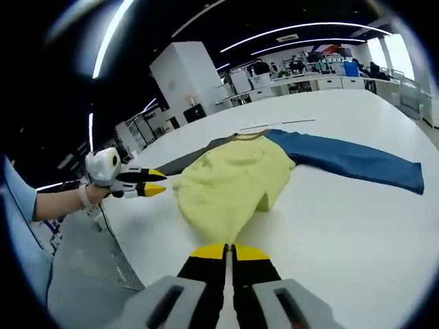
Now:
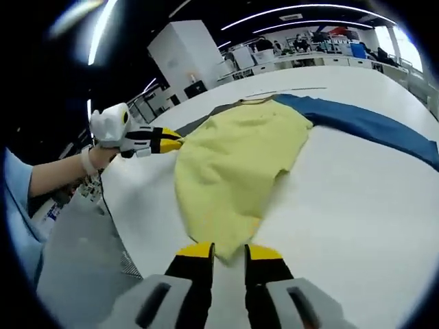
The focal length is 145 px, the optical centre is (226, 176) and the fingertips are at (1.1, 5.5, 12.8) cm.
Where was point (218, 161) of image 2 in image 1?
[212, 201]
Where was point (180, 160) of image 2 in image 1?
[180, 193]
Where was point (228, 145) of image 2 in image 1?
[221, 186]
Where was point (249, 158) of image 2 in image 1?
[237, 199]
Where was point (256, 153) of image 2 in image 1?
[244, 193]
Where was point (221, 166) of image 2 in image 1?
[214, 208]
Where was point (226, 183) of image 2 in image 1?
[218, 219]
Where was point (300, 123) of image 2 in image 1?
[284, 163]
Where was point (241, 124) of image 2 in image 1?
[233, 163]
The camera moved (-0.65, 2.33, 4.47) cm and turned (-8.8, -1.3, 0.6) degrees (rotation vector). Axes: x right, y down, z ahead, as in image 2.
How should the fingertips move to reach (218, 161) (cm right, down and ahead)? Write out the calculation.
Match in image 1: (212, 201)
Lens distortion: small
Without the rotation = (212, 201) rotated by (8.8, 1.3, -0.6) degrees = (216, 179)
Shift in y = 179 - 161 = 18 px
Pixels from centre = 179 - 176 = 3 px
Depth = (focal length * move down - pixels from centre * move ahead) / shift = (145 * 2.33 - 3 * 4.47) / 18 = (337.85 - 13.41) / 18 = 324.44 / 18 = 18.0 cm
Right of the camera = (x - centre x) * depth / focal length = (218 - 226) * 18.0 / 145 = -1.0 cm
Down from the camera = (y - centre y) * depth / focal length = (161 - 176) * 18.0 / 145 = -1.9 cm
From the fingertips = (right, down, depth) - fingertips = (-1.0, -1.9, 18.0) - (1.1, 5.5, 12.8) = (-2.1, -7.4, 5.2) cm
Between the fingers? no
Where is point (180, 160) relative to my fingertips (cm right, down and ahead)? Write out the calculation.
Match in image 1: (180, 193)
Lens distortion: too large to triangulate
Estimated depth ~ 22.0 cm
Right of the camera ~ -7.4 cm
Down from the camera ~ -2.5 cm
From the fingertips = (right, down, depth) - fingertips = (-7.4, -2.5, 22.0) - (1.1, 5.5, 12.8) = (-8.5, -8.0, 9.2) cm
Between the fingers? no
